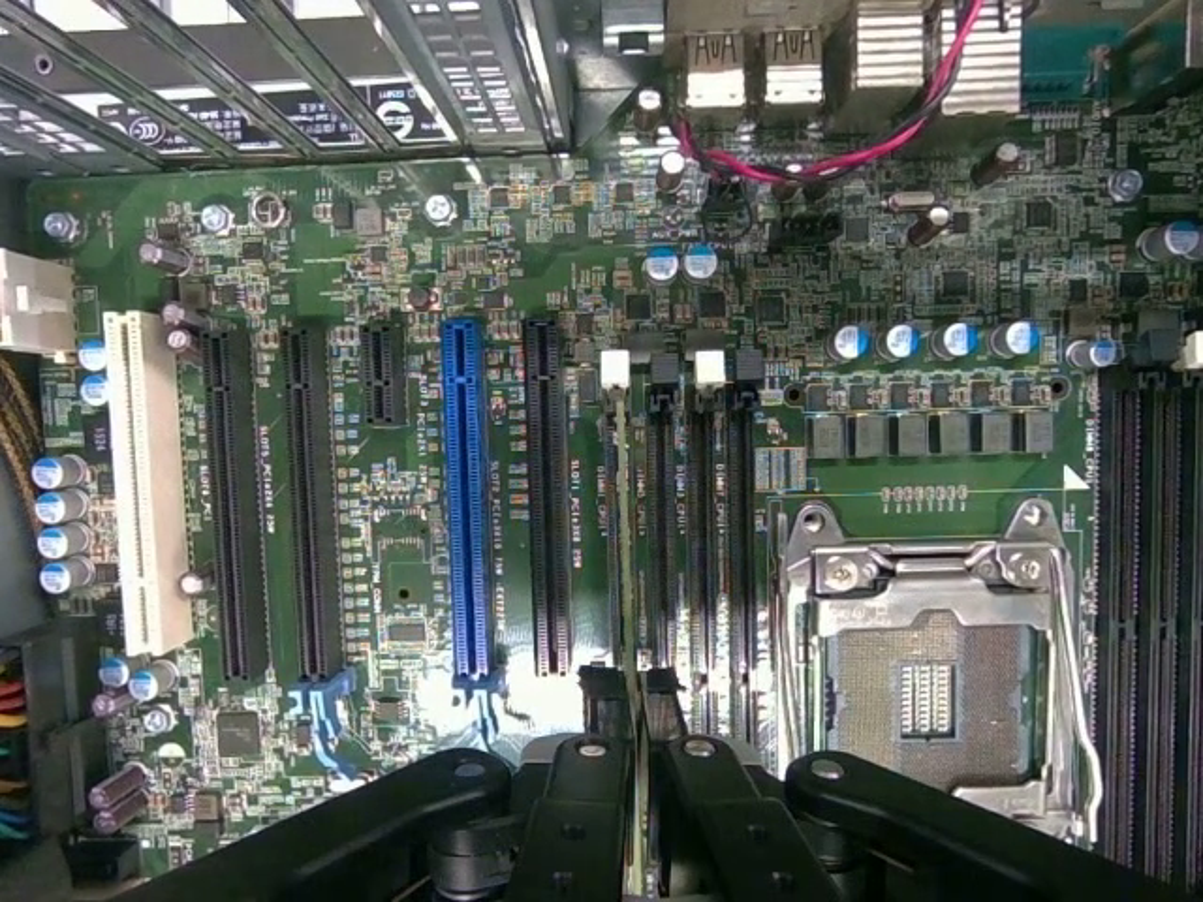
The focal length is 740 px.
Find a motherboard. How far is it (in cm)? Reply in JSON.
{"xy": [448, 440], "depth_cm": 18.7}
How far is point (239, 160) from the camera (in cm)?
18.7
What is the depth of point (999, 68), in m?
0.154
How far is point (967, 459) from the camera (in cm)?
18.8
